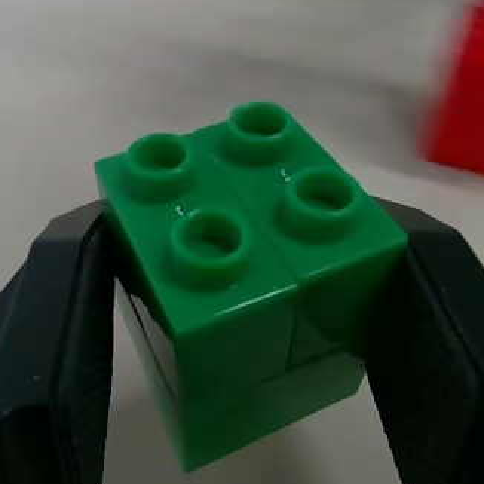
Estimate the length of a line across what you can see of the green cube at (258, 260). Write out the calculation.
Actual span ≈ 4.7 cm
Opposite edges: (206, 127), (318, 410)
Span in the image = √((318 − 206)² + (410 − 127)²) = 304 px
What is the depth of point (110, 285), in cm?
8.7
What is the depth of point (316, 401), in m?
0.090
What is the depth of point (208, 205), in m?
0.081
